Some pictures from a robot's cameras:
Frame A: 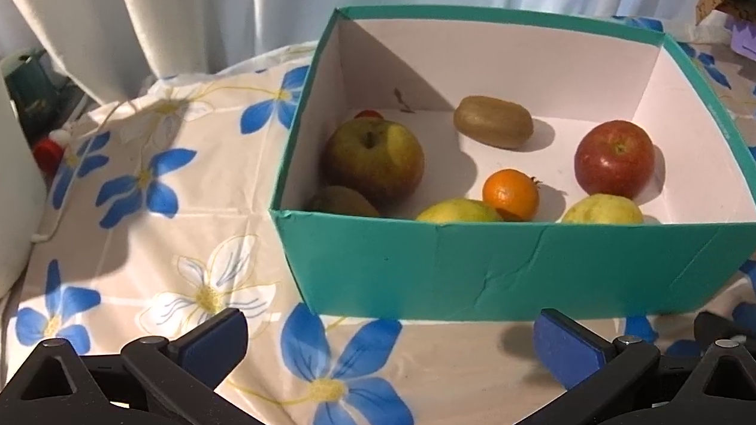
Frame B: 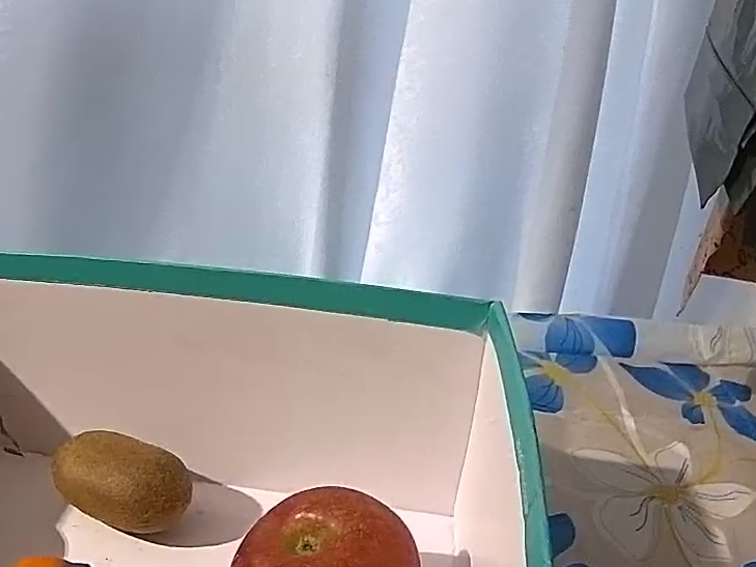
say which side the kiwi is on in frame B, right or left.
Left
